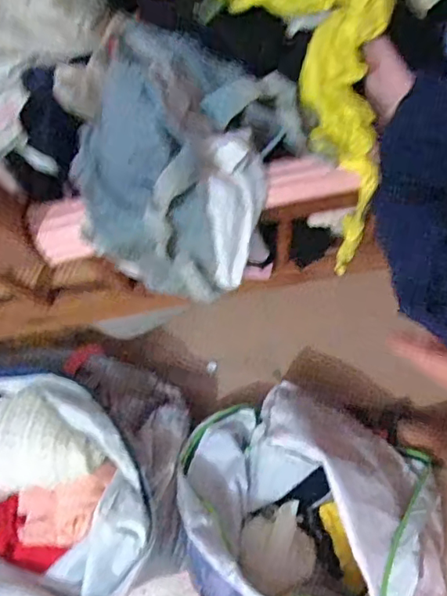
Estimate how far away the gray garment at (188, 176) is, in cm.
51.4
